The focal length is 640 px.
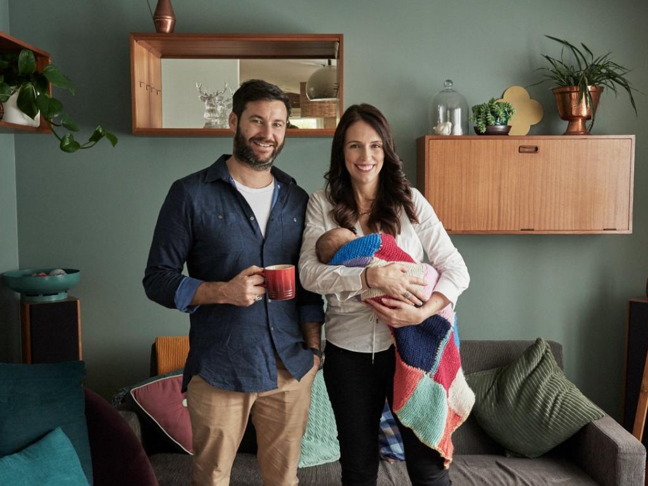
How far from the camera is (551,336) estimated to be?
10.9 ft

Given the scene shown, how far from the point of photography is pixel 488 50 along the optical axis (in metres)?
3.20

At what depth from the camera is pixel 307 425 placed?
103 inches

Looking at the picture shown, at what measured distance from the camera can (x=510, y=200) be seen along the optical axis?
3002 millimetres

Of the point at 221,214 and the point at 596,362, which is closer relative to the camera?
the point at 221,214

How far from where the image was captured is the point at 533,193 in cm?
300

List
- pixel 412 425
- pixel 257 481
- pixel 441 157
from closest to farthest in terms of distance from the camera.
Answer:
pixel 412 425, pixel 257 481, pixel 441 157

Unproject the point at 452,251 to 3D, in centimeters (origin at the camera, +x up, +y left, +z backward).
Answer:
(-3, -39, -194)

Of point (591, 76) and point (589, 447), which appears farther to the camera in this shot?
point (591, 76)

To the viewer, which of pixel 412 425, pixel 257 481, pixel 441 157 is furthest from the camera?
pixel 441 157

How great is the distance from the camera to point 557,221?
3.01m

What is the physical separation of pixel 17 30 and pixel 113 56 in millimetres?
479

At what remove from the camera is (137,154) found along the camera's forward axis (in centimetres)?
323

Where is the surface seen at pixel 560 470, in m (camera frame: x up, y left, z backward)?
(-0.87, -0.91, -2.46)

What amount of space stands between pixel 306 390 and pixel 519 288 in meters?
1.74

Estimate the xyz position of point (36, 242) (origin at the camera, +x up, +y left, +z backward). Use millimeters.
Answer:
(2, 1453, -3255)

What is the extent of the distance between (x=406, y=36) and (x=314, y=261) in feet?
5.80

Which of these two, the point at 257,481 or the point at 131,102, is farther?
the point at 131,102

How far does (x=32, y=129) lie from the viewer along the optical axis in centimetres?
287

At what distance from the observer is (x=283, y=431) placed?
194cm

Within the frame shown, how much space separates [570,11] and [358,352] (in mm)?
2285

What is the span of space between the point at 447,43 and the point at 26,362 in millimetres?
2524

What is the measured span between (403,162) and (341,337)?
1549 mm
